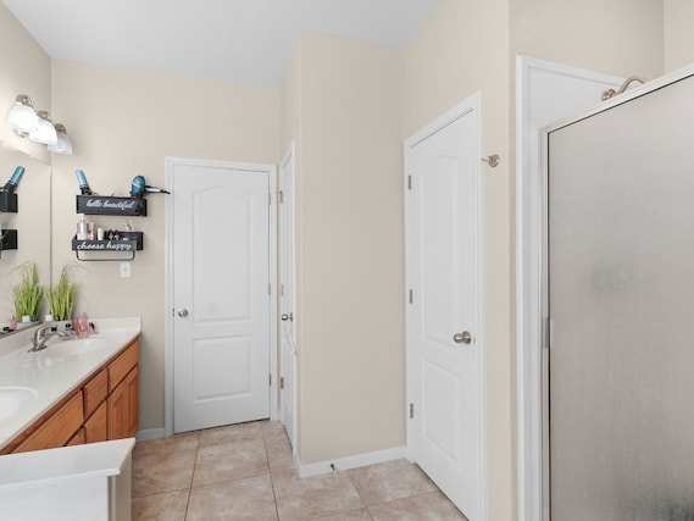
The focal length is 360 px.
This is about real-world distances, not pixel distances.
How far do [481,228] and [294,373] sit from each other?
4.79 ft

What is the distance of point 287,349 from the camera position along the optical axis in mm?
2728

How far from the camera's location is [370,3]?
6.55ft

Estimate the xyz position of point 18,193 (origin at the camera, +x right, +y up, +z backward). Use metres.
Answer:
(-1.91, 0.39, -2.06)

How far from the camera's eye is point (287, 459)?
7.87ft

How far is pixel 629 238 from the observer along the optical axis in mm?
1147

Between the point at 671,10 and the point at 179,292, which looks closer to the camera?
the point at 671,10

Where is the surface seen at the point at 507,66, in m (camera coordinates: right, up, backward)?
(0.66, 0.80, -1.50)

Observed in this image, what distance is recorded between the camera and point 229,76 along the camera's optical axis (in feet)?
9.11

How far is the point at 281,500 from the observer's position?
6.55 feet

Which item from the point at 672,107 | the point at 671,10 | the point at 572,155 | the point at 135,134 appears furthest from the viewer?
the point at 135,134

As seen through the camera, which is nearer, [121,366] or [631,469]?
[631,469]

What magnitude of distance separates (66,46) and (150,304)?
182 cm

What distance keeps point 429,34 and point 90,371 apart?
99.9 inches

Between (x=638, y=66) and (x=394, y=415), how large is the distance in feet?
7.68

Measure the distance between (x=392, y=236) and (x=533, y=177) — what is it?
1037 mm

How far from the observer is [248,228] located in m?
2.92

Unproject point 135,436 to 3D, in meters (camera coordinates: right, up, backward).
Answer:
(-1.55, -1.29, -2.62)

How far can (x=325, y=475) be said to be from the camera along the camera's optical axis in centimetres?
222

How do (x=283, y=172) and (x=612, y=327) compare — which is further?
(x=283, y=172)

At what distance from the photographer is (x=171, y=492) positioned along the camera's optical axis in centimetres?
206

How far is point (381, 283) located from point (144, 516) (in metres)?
1.82

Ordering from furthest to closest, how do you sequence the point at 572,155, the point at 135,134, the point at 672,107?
the point at 135,134 > the point at 572,155 > the point at 672,107
